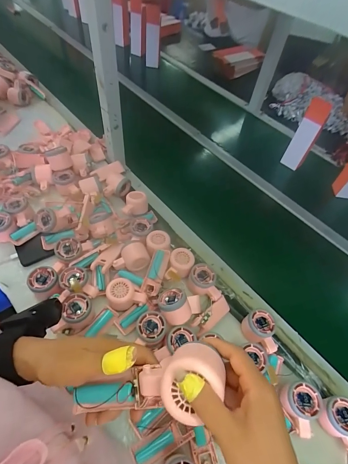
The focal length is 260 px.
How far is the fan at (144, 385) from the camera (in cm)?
25.6
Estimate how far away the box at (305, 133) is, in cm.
86.2
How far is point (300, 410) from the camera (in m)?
0.439
